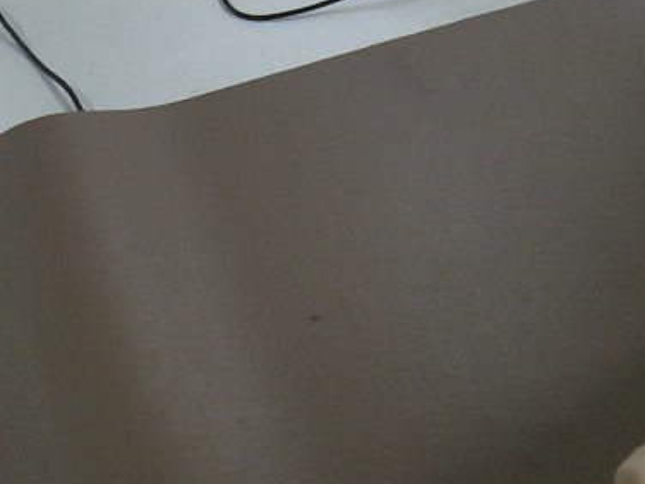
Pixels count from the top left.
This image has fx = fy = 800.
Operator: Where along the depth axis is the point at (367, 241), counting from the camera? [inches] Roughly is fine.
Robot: 11 in, roughly.
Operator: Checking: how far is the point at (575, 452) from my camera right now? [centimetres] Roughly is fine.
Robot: About 25 cm.
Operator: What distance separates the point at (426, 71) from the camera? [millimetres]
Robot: 342 mm from the camera.
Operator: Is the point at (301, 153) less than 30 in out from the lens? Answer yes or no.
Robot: yes
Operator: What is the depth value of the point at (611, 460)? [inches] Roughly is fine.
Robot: It's 10 in away.
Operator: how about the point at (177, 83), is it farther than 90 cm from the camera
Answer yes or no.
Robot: no
